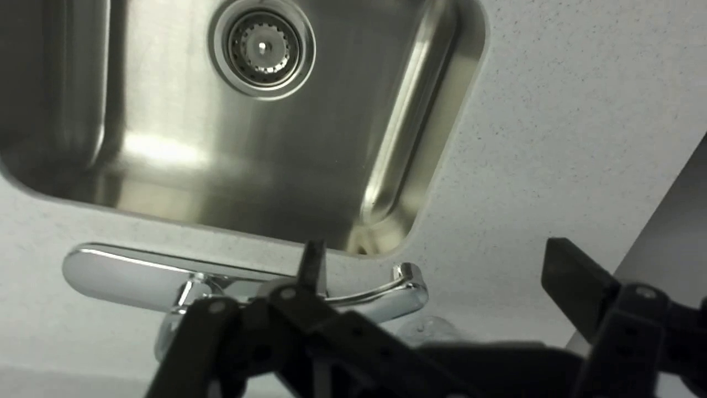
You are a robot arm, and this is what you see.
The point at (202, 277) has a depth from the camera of 397 mm.
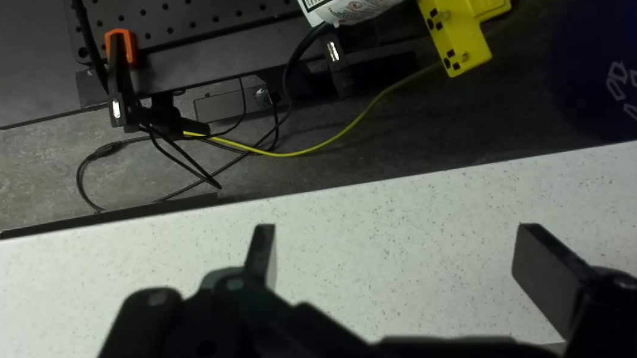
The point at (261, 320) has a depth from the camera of 94 mm.
